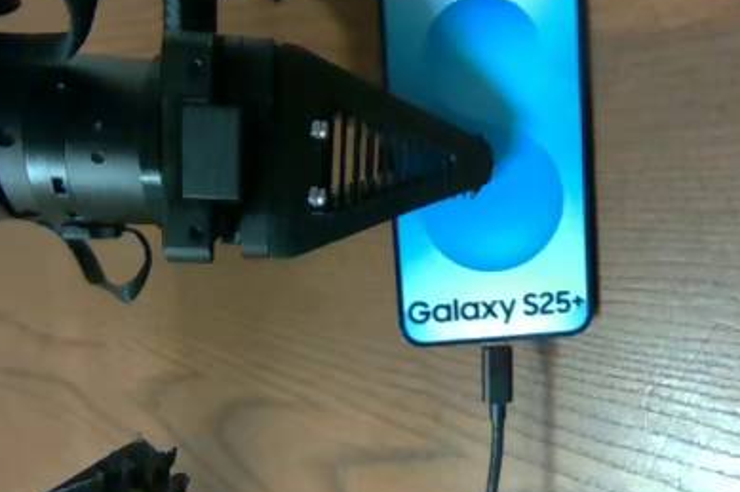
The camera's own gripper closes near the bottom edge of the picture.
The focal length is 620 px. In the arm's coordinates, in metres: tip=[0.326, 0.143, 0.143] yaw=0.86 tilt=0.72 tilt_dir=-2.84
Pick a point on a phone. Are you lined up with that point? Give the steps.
Phone: at (484, 42)
Going straight down, the gripper lands at: (712, 326)
Offset right in the image ≈ -0.078 m
Offset up in the image ≈ 0.103 m
Image right, in the arm's axes = (cos(yaw), sin(yaw)) = (cos(0.86), sin(0.86)) = (0.652, 0.758)
Image up, in the arm's axes = (-sin(yaw), cos(yaw)) = (-0.758, 0.652)
Move = offset right × image right + offset up × image up = -0.078 × (0.652, 0.758) + 0.103 × (-0.758, 0.652) = (-0.129, 0.008) m
Goal = tip + move = (0.326, 0.143) + (-0.129, 0.008) = (0.197, 0.151) m
Distance to move = √((-0.129)² + 0.008²) = 0.129 m
Lined up (within 0.02 m)? 0.129 ≥ 0.02, so no
